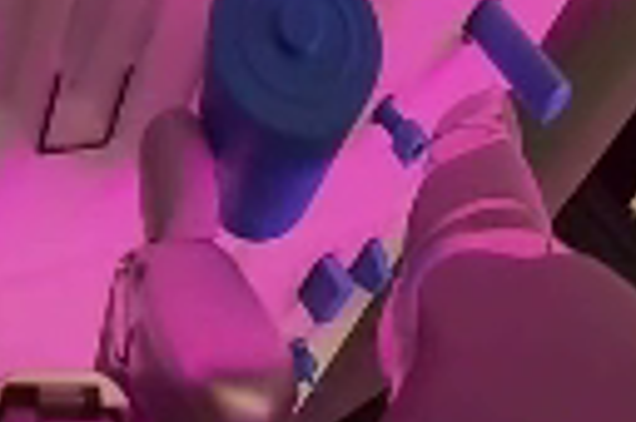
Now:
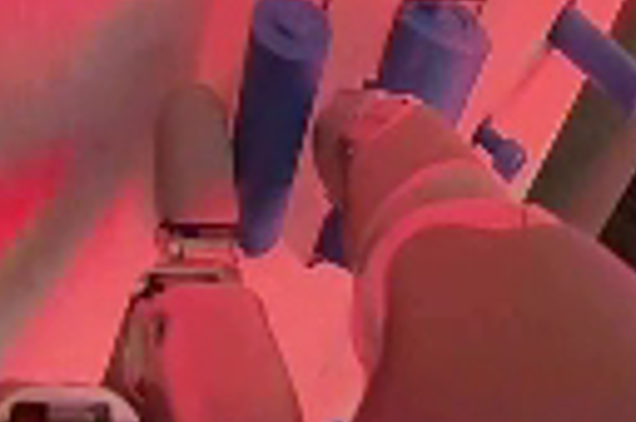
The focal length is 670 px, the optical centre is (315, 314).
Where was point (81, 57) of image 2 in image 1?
out of view
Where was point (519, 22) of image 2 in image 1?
out of view
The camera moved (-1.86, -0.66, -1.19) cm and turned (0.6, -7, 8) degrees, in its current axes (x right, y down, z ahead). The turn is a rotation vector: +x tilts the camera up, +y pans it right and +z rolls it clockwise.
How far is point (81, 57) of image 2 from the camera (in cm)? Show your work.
Match in image 1: out of view, so can't triangulate
Depth by eye: about 11.0 cm
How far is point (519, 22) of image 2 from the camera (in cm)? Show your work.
Match in image 1: out of view, so can't triangulate
Depth by eye: about 22.5 cm
